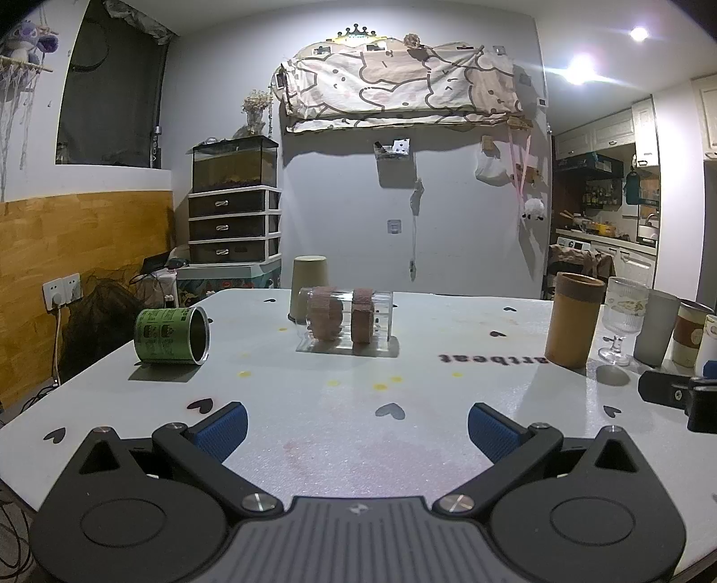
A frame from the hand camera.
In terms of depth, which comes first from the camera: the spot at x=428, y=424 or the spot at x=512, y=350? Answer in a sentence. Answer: Of the spot at x=428, y=424 and the spot at x=512, y=350, the camera is closer to the spot at x=428, y=424.
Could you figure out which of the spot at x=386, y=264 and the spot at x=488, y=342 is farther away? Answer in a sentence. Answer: From the camera's viewpoint, the farther of the spot at x=386, y=264 and the spot at x=488, y=342 is the spot at x=386, y=264.
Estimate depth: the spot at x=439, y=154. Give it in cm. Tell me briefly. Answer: The spot at x=439, y=154 sits 112.8 cm from the camera.
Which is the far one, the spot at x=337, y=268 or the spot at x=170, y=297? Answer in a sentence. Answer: Given the spot at x=337, y=268 and the spot at x=170, y=297, the farther one from the lens is the spot at x=337, y=268.
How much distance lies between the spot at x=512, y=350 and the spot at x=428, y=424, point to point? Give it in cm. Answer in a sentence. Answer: The spot at x=428, y=424 lies at a distance from the spot at x=512, y=350 of about 22.6 cm.
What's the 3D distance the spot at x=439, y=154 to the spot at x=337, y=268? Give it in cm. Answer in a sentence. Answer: The actual distance between the spot at x=439, y=154 and the spot at x=337, y=268 is close to 60.7 cm.
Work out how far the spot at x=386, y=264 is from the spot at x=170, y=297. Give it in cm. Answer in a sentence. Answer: The spot at x=170, y=297 lies at a distance from the spot at x=386, y=264 of about 82.4 cm.
